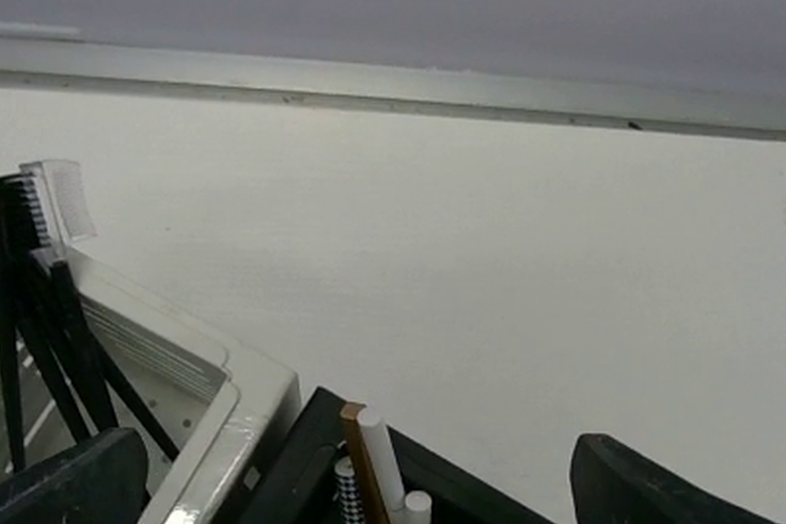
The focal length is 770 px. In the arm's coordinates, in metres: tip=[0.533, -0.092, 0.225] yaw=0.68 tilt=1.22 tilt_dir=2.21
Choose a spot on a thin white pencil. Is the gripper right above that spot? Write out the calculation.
Thin white pencil: at (418, 515)
Where the gripper would land: (341, 511)
Error right in the picture ≈ 0.021 m
Error up in the picture ≈ -0.003 m
Picture right, in the arm's axes = (cos(yaw), sin(yaw)) = (cos(0.68), sin(0.68)) = (0.778, 0.629)
Picture up, in the arm's axes = (-sin(yaw), cos(yaw)) = (-0.629, 0.778)
Move = error right * picture right + error up * picture up = 0.021 * (0.778, 0.629) + (-0.003) * (-0.629, 0.778) = (0.018, 0.011) m
New position = tip + move = (0.533, -0.092) + (0.018, 0.011) = (0.551, -0.081) m
Length of the move = sqrt(0.018^2 + 0.011^2) = 0.021 m
Lined up (within 0.02 m)? 0.021 >= 0.02, so no
